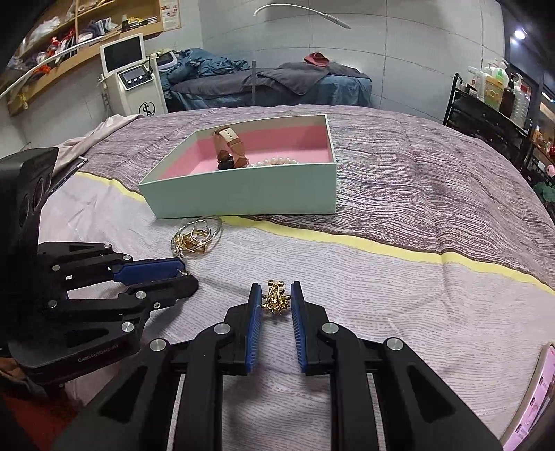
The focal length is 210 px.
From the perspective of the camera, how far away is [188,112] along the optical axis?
54.3cm

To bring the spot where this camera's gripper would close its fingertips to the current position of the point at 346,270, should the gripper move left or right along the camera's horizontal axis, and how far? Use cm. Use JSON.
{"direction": "right", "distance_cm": 4.7}

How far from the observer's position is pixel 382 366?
2.29 inches

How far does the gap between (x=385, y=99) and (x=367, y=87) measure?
10.89 inches

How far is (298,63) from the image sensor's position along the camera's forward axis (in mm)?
764

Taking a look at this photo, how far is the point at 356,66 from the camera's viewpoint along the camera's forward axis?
1003 mm

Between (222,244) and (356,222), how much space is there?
0.12 meters

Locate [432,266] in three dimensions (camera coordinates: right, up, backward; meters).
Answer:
(0.116, -0.024, -0.128)

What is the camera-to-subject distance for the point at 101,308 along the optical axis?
0.264 ft

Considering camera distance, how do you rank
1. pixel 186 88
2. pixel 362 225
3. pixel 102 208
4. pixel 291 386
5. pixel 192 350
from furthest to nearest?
pixel 186 88 → pixel 102 208 → pixel 362 225 → pixel 291 386 → pixel 192 350

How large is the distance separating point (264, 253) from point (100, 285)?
17.4cm

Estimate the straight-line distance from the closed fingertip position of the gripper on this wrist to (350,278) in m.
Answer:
0.05

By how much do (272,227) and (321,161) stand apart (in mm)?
120

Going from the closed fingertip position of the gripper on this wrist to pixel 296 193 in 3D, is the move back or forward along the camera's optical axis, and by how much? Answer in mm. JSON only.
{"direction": "forward", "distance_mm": 41}

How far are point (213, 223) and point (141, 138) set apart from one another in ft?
1.44

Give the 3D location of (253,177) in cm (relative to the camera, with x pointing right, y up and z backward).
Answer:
(-1.9, 4.5, -16.5)

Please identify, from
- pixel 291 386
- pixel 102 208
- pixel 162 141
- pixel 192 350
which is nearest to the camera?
pixel 192 350

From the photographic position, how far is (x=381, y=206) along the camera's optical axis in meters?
0.18

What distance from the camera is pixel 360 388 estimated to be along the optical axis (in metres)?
0.05

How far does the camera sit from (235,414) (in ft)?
0.26

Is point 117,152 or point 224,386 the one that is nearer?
point 224,386

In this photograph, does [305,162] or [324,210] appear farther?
[305,162]

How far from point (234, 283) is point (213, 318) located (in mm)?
30

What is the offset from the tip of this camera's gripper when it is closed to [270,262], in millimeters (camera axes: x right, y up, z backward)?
(-7, 15, -27)

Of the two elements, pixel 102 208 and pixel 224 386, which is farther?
pixel 102 208

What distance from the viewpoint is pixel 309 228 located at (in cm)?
17.6

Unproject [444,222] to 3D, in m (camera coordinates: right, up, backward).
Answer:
(0.154, 0.011, -0.151)
